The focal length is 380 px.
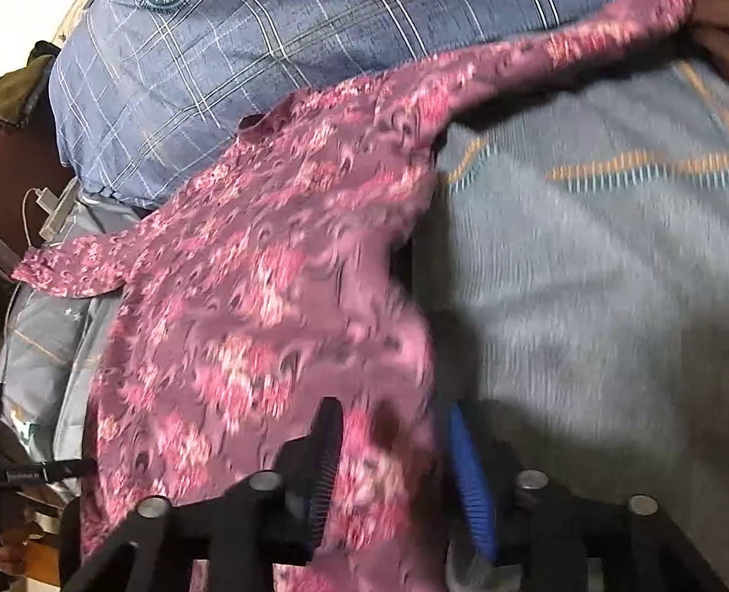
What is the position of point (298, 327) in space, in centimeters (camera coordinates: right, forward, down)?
(-3.4, 19.3, 1.6)

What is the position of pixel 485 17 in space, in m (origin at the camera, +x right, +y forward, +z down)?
(0.117, 0.297, -0.284)

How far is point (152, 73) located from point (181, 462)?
0.550 meters

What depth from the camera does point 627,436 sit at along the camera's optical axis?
93 millimetres

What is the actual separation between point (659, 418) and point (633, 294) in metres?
0.044

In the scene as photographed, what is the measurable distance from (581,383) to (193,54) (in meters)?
0.570

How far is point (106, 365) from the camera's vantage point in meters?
0.321

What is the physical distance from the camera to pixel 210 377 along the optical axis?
0.210m

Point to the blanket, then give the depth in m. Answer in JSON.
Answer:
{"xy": [663, 281], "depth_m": 0.103}

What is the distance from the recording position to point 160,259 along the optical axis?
1.286 feet

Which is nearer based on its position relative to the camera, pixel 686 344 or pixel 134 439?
pixel 686 344

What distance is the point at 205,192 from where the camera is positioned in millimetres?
432

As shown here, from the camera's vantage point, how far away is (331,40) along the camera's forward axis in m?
0.366

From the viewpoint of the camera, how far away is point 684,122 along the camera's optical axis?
0.401ft

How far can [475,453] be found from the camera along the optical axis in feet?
0.277

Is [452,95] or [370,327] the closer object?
[370,327]

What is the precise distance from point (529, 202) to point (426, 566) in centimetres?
15.4

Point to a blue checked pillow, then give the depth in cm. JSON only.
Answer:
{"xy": [320, 19], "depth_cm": 35.1}

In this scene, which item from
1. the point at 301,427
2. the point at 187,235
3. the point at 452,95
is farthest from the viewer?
the point at 187,235
